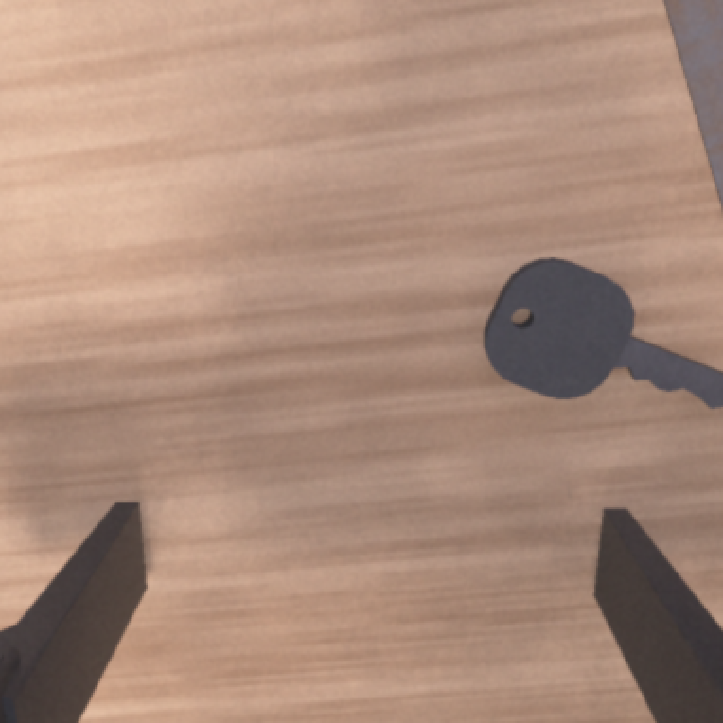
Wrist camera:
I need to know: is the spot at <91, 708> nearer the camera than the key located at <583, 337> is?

no

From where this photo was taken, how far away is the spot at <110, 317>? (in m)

roughly 0.130 m

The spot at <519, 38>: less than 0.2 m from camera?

yes

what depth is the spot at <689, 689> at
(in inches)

roughly 4.1 in

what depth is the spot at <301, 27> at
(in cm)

roughly 11.0 cm

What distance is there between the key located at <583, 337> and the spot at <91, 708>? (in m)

roughly 0.146 m

